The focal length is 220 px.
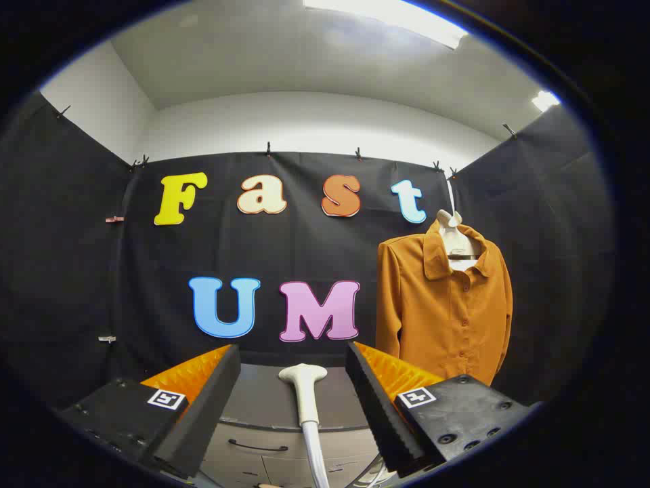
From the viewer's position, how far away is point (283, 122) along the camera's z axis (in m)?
1.275

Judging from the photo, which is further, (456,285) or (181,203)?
(181,203)

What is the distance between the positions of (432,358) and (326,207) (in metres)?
0.917

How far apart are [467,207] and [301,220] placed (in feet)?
3.509

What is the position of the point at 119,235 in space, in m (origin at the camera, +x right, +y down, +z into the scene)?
(-1.098, -0.071, 0.813)

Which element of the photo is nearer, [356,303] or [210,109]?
[356,303]

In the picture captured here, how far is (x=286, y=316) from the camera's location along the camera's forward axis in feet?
3.090

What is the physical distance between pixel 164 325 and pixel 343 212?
1131mm

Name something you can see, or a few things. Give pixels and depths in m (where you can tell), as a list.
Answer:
- cloth wall [73,271]
- steamer [305,392]: 0.357 m
- shirt [444,305]: 0.476 m
- dark handle [257,446]

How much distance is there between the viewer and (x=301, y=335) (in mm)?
928

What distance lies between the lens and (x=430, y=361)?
42.5 cm

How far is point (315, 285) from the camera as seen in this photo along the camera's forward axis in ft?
3.307

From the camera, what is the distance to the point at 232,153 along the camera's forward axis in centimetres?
110.3

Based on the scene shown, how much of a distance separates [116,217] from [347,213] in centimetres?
128.4

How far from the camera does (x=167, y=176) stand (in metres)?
0.981

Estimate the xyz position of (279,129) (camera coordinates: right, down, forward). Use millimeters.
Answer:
(-265, -868, 1251)

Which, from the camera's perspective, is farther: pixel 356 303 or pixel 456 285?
pixel 356 303

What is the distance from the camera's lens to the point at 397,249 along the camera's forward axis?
52.3cm
